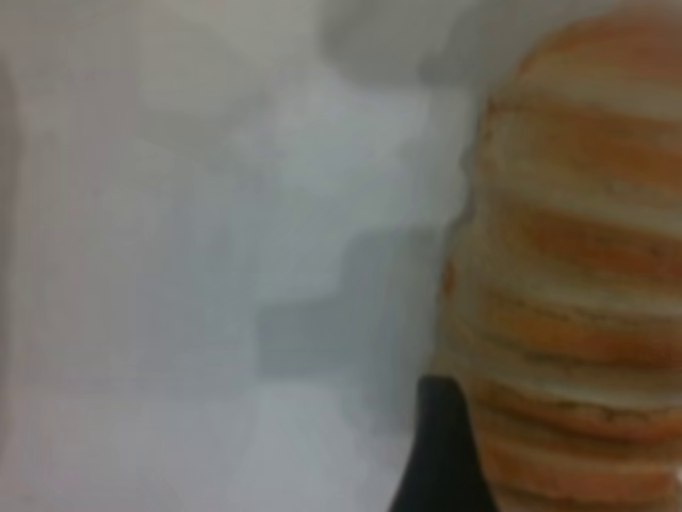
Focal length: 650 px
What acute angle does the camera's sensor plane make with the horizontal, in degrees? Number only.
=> 14
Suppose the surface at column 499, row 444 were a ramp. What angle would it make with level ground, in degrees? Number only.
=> 34
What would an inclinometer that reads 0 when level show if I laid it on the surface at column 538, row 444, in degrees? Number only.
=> 29
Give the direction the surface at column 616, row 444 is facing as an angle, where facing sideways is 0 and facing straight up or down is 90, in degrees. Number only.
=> 75
